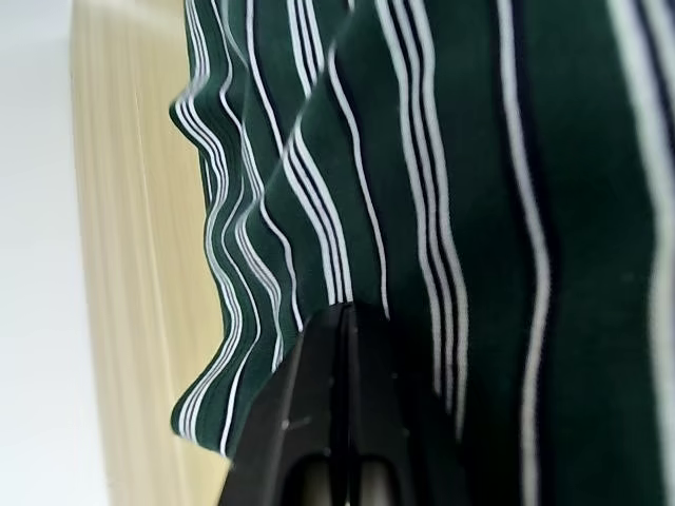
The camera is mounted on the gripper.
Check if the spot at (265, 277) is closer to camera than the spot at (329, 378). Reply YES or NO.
NO.

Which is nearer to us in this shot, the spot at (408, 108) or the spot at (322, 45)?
The spot at (408, 108).

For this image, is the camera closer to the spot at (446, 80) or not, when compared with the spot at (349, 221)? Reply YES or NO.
YES.

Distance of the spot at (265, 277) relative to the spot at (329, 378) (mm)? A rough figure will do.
75 millimeters.

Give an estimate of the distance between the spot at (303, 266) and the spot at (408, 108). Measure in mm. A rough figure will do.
60 millimeters.

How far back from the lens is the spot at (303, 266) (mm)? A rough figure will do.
110 millimeters.

